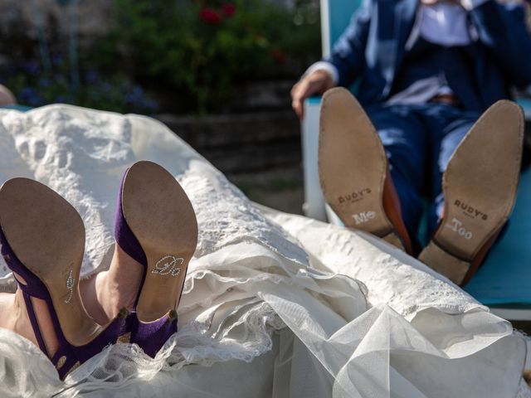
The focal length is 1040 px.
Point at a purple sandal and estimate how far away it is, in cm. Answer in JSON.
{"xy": [154, 249], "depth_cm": 113.8}
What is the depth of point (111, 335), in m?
1.151
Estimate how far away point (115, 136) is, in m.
1.493
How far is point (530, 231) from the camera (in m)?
1.641
